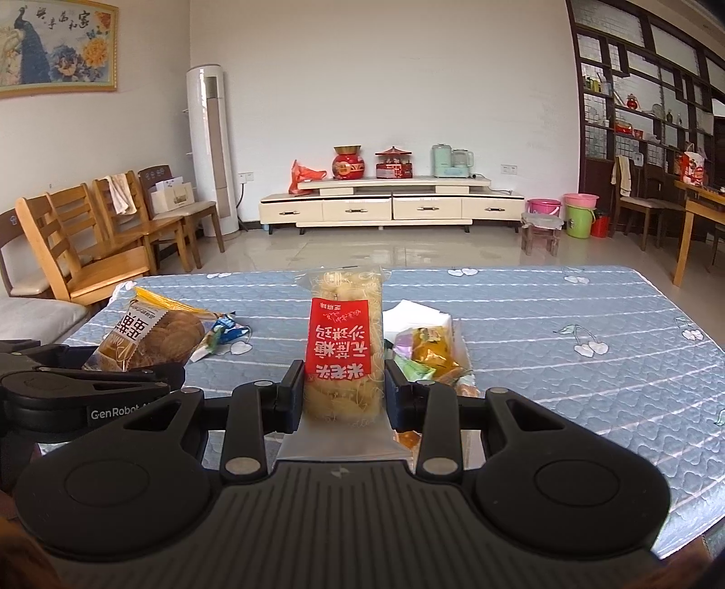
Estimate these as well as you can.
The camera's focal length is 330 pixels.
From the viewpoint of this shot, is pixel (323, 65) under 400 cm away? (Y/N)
Y.
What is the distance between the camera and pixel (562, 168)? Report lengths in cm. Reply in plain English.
In camera coordinates, pixel (562, 168) has a depth of 235.6 cm.
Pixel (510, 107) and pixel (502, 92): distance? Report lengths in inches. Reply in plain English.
The actual distance between pixel (510, 107) and pixel (502, 92) is close to 5.6 in.
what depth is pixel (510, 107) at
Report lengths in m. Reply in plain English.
Pixel (510, 107) lies at roughly 2.260 m from the camera.
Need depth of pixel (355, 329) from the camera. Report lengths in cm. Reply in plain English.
Relative to the camera, pixel (355, 329) sits at a depth of 13.0 cm.
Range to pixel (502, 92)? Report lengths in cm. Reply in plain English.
Pixel (502, 92) sits 222.3 cm from the camera.
